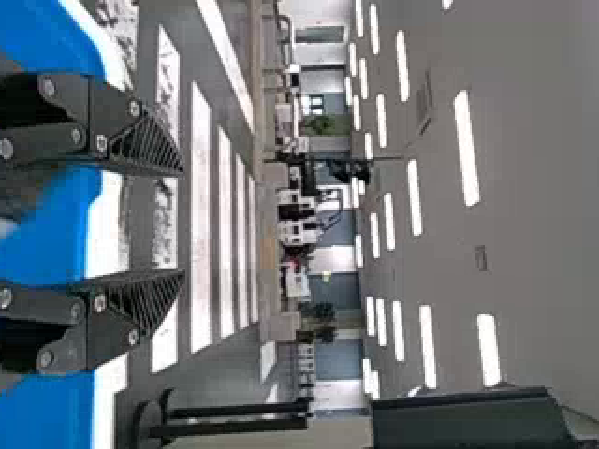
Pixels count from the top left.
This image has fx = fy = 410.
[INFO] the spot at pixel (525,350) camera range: 10.5 feet.
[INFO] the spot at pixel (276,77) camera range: 25.5 feet.
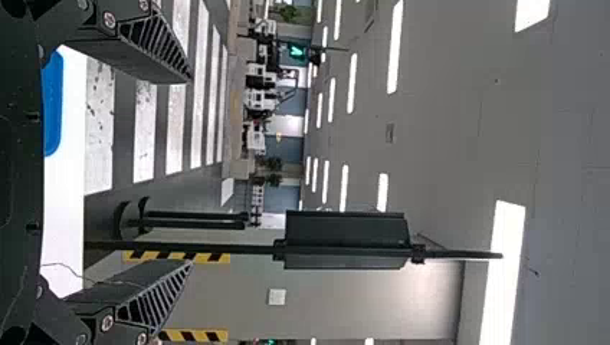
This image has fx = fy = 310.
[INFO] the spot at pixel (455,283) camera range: 8.1 feet.
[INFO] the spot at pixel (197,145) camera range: 13.4 feet.
